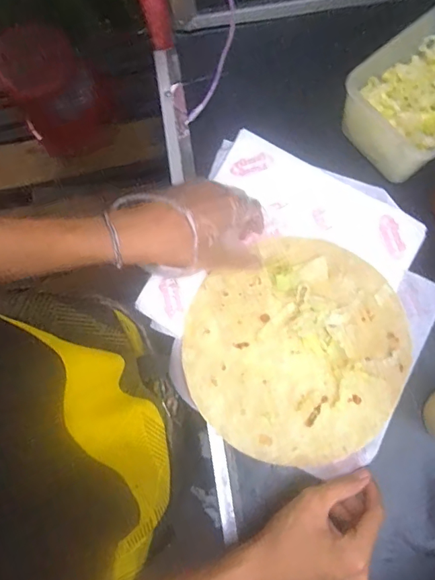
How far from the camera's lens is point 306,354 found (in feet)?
1.651

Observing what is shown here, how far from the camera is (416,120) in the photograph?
508 mm

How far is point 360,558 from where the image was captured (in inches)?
16.07

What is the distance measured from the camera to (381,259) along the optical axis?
0.517 metres

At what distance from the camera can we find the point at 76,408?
0.351m

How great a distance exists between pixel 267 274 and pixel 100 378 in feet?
0.762

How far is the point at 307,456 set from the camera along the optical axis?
19.24 inches

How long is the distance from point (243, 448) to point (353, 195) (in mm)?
323

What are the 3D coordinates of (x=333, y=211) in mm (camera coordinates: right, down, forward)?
(143, -97, 535)

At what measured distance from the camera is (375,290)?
1.674ft

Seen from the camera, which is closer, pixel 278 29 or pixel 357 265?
pixel 357 265

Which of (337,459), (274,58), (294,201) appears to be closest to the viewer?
(337,459)

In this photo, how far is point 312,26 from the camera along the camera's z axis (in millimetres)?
588

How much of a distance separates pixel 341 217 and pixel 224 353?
216 millimetres

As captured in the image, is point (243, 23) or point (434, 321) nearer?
point (434, 321)

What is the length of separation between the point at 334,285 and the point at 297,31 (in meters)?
0.362

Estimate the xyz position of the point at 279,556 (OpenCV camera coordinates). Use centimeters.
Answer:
(5.8, 24.4, 42.5)

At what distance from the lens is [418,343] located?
1.632 feet

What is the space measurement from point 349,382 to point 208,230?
8.80 inches

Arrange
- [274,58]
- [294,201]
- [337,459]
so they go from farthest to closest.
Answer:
[274,58] > [294,201] > [337,459]

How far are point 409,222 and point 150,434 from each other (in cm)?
37.6

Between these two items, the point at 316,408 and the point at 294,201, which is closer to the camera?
the point at 316,408

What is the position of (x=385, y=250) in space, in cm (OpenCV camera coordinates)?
(20.1, -4.7, 51.9)
